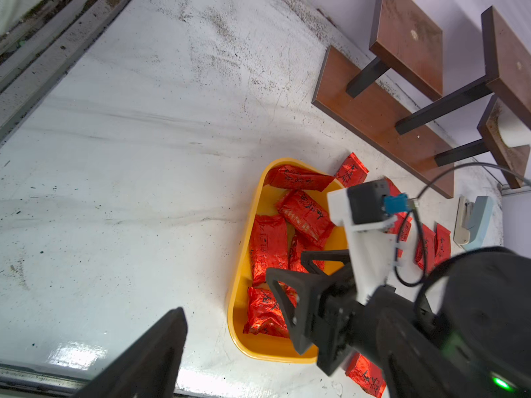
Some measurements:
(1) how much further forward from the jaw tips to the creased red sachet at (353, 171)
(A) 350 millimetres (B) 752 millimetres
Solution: A
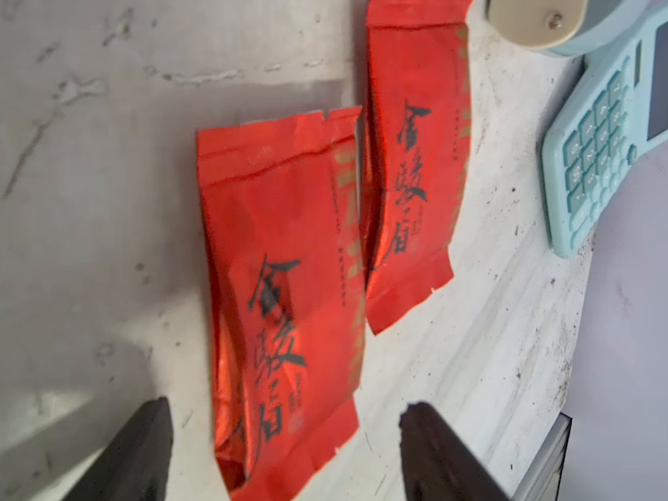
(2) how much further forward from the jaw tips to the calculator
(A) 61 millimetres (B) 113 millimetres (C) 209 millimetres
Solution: C
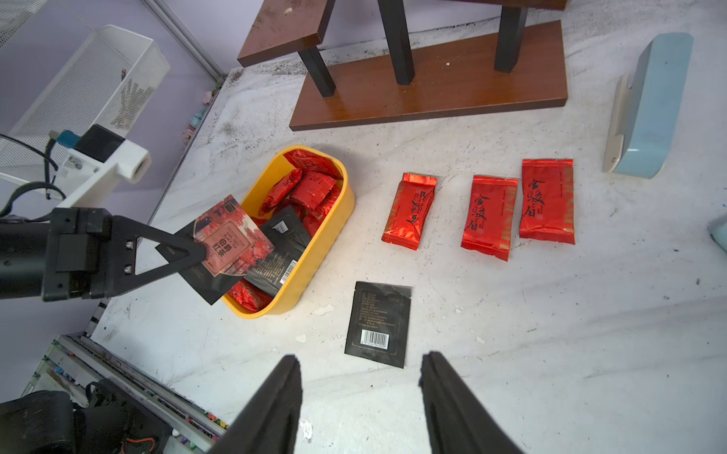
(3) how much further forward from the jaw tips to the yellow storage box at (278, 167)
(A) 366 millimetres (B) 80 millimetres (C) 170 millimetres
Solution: A
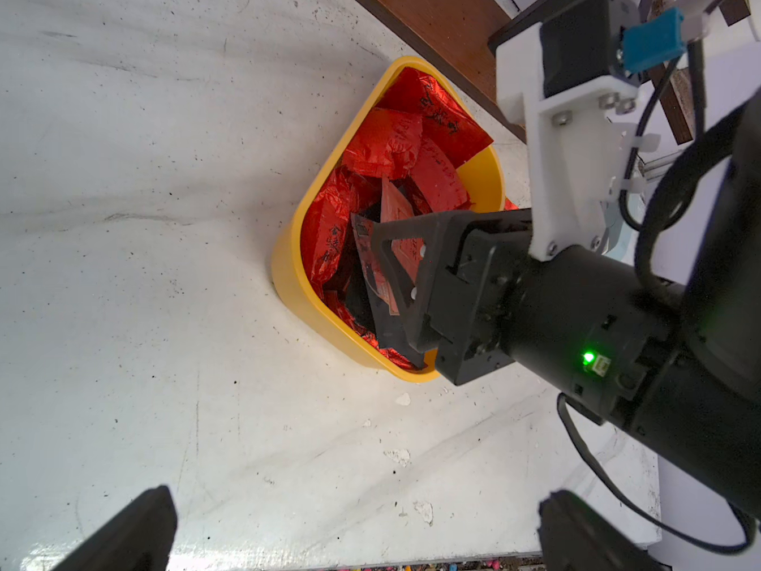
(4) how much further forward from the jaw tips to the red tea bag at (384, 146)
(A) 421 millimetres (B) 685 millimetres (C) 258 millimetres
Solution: C
